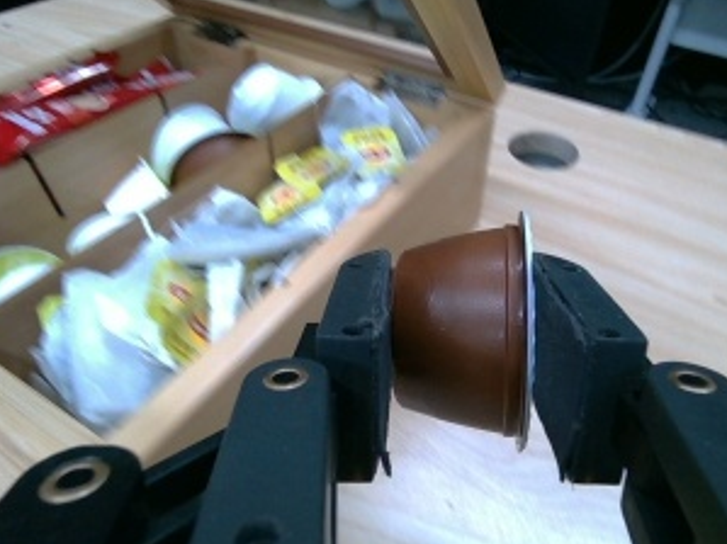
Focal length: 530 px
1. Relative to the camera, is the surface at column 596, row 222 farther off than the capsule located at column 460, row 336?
Yes
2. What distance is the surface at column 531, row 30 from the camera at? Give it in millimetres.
1595
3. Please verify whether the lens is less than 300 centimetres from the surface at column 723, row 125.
Yes
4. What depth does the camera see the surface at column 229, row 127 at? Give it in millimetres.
291
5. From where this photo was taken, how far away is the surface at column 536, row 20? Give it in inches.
61.8
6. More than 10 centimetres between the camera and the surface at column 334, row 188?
Yes
